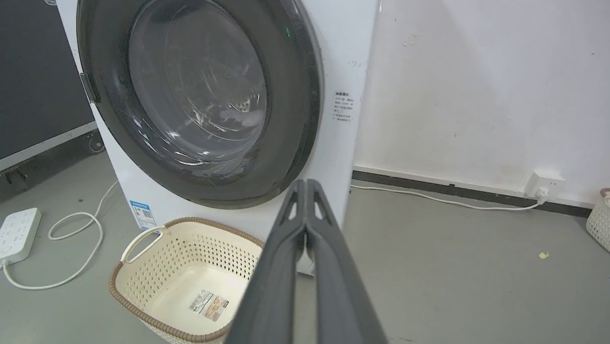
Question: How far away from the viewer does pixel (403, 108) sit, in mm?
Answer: roughly 891 mm

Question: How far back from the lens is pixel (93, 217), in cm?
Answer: roughly 81.2 cm

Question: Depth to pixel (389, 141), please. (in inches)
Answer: roughly 37.9 in

